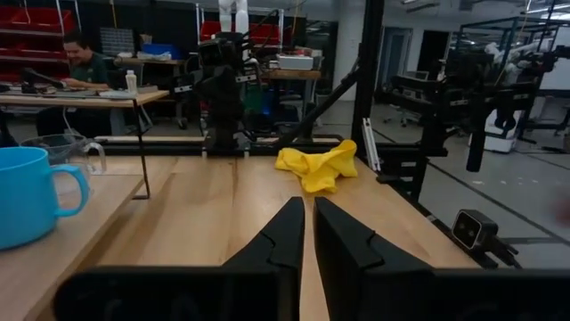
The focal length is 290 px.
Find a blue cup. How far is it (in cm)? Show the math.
Position in the image: (30, 209)
Edge pixels: (44, 151), (44, 234)
Apparent span = 234 − 151 = 83 px
Physical span ≈ 9.6 cm
Depth = focal length × physical span / apparent span = 290 × 9.6 / 83 = 33.5 cm
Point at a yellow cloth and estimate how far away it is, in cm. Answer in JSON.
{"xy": [317, 168], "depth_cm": 59.1}
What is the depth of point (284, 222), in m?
0.082
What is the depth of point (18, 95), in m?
2.216
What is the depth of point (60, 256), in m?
0.300
